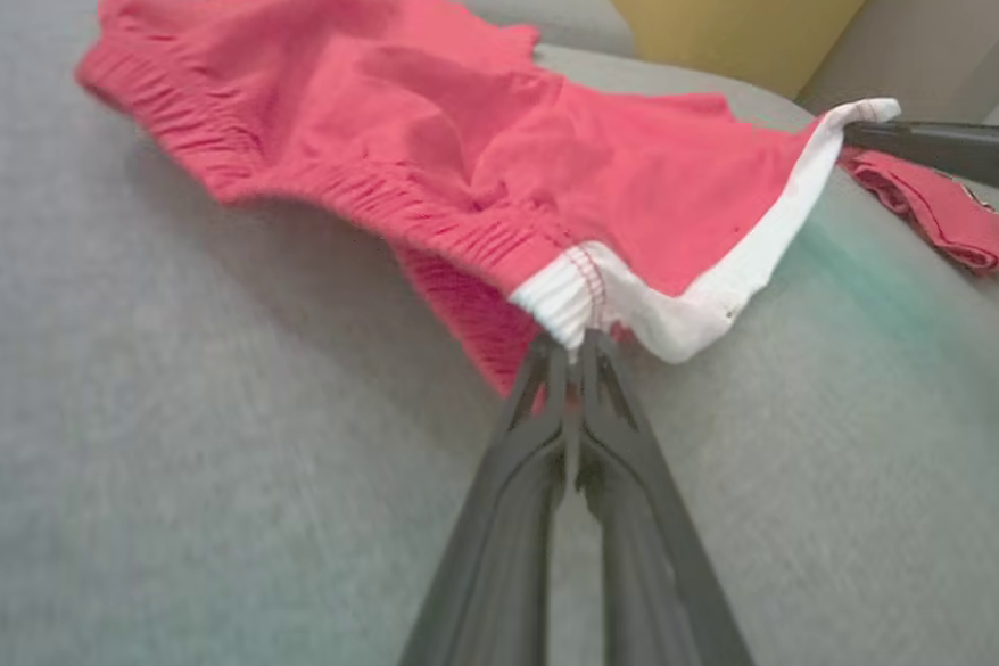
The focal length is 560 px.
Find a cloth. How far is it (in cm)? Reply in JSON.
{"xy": [349, 111], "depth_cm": 18.5}
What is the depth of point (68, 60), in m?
0.188
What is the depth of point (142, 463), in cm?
11.3
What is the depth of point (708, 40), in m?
0.707
